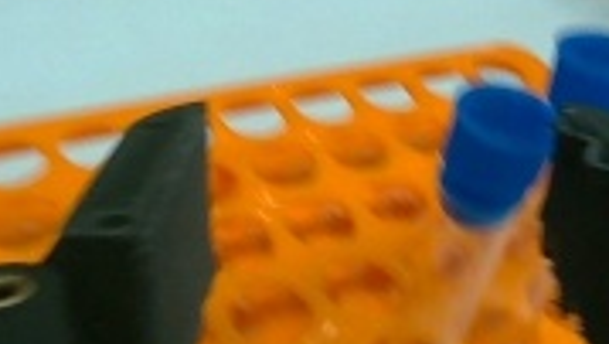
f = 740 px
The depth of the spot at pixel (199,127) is ten centimetres.
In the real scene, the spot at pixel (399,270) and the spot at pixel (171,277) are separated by ten centimetres, point to point.
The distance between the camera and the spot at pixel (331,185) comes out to twenty centimetres.
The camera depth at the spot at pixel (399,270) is eighteen centimetres.
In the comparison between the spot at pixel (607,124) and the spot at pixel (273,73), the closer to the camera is the spot at pixel (607,124).
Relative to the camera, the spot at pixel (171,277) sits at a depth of eight centimetres.
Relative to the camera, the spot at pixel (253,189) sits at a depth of nineteen centimetres.
